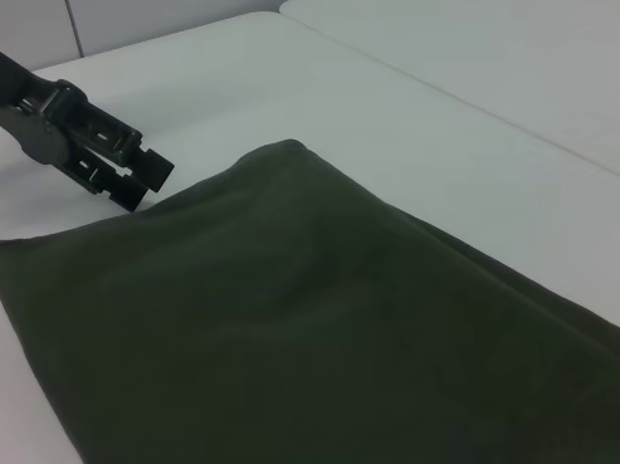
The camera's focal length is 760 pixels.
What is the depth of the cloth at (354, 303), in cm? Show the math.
True span: about 29.4 cm
Endpoints: (3, 303), (571, 303)
Apparent span = 571 - 3 = 568 px
Depth = focal length * true span / apparent span = 760 * 29.4 / 568 = 39.3 cm
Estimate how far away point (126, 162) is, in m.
0.466
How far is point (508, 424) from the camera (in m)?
0.311
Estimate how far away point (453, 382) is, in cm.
33.2
